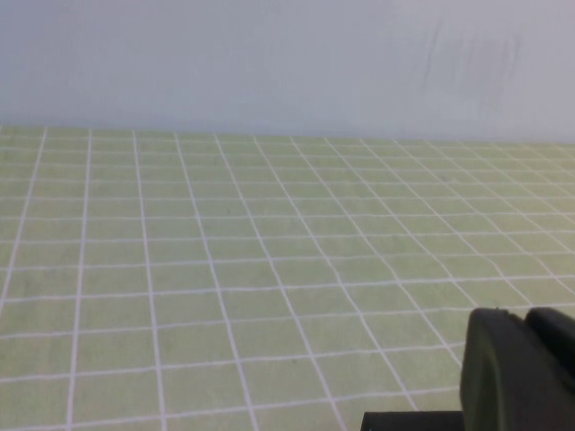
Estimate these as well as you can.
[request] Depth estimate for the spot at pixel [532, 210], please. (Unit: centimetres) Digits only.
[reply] 66.5
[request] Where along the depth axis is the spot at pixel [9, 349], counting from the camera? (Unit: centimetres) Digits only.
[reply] 37.6
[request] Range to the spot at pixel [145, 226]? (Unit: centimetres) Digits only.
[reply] 53.5
